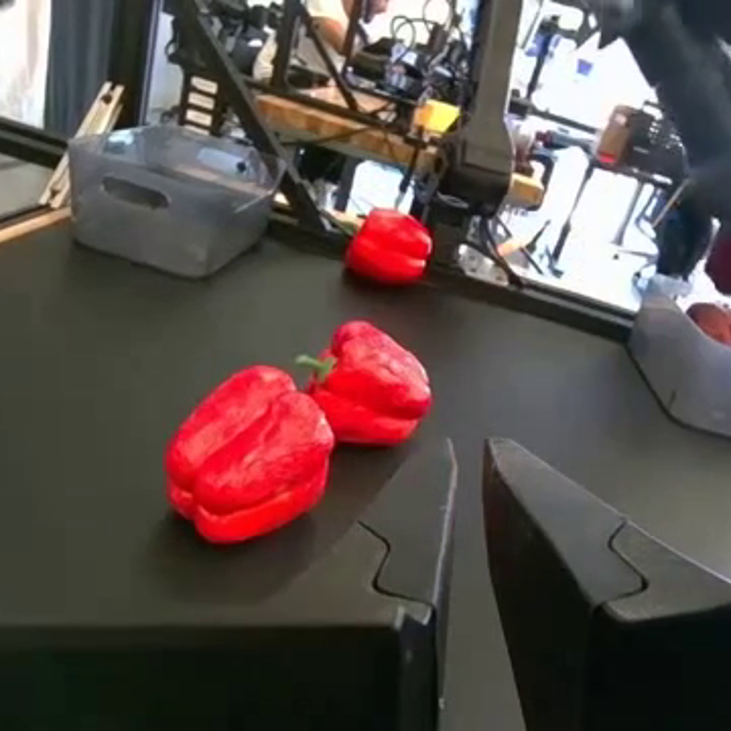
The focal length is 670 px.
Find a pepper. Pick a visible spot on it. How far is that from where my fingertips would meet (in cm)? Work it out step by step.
Where the fingertips would meet: at (483, 480), depth ≈ 10.9 cm
Pepper: at (248, 453), depth ≈ 29.8 cm
Ahead = object depth - fingertip depth = 29.8 - 10.9 = 18.9 cm
Right of the fingertips ≈ -8.7 cm
Down from the fingertips ≈ 2.0 cm
Distance = √(ahead² + right² + down²) = √(18.9² + (-8.7)² + 2.0²) = 20.9 cm
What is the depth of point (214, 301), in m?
0.548
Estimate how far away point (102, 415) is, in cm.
37.2
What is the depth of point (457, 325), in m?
0.659
